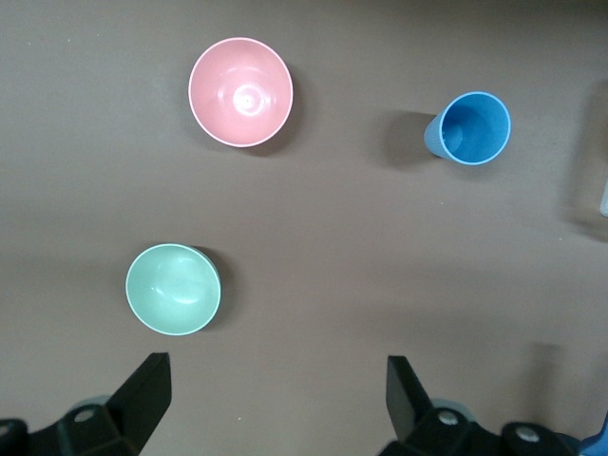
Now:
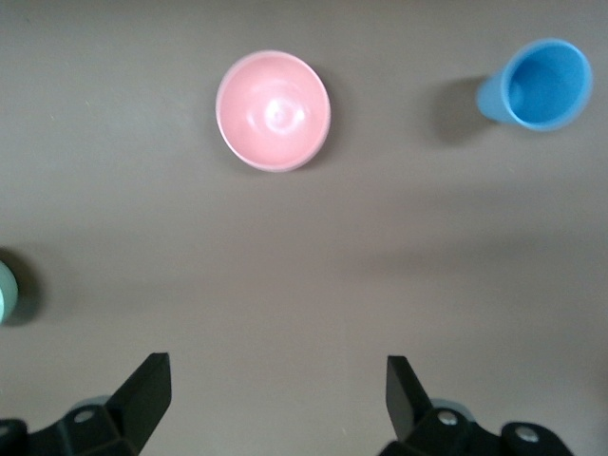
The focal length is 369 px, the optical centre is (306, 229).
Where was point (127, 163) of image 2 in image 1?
[93, 107]
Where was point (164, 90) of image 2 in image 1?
[147, 49]
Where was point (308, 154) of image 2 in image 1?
[265, 139]
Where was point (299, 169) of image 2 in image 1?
[256, 153]
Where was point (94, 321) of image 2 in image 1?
[17, 253]
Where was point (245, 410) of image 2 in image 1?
hidden
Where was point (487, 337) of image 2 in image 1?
[391, 350]
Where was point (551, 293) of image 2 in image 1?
[454, 320]
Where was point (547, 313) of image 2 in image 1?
[447, 338]
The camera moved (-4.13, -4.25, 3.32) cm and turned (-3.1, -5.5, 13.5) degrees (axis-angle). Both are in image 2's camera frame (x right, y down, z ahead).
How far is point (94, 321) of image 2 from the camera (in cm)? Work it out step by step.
Same point in image 1: (17, 253)
Lens distortion: small
Corrected for the turn = (17, 253) rotated by (3.1, 5.5, -13.5) degrees = (82, 290)
Shift in y = 290 - 321 = -31 px
Pixels from centre = 290 - 229 = 61 px
Depth = (focal length * move down - pixels from centre * move ahead) / shift = (369 * (-4.25) - 61 * 3.32) / (-31) = (-1568.25 - 202.52) / (-31) = -1770.77 / (-31) = 57.1 cm
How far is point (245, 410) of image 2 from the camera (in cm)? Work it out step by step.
Same point in image 1: hidden, so can't triangulate
Depth by eye ≈ 60.0 cm
